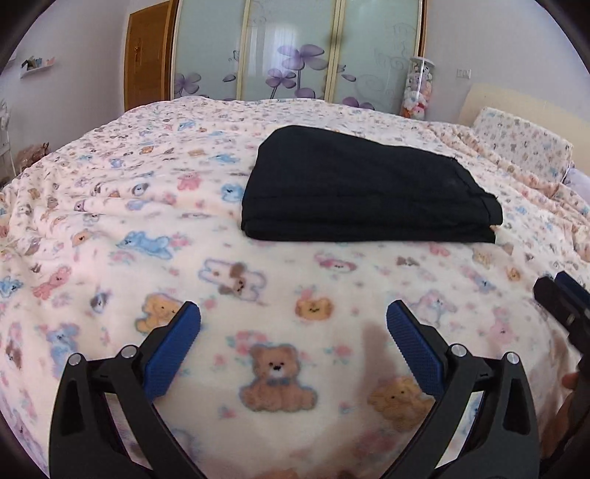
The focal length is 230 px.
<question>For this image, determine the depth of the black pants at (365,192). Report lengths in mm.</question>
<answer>199 mm</answer>
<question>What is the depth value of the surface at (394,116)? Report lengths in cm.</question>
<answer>97.7 cm</answer>
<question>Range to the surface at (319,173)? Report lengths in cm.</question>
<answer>22.2 cm</answer>
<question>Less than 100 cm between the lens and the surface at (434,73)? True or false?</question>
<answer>False</answer>
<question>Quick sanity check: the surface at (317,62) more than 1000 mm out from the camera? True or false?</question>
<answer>True</answer>
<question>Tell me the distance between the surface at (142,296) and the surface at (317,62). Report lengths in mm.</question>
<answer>2251 mm</answer>
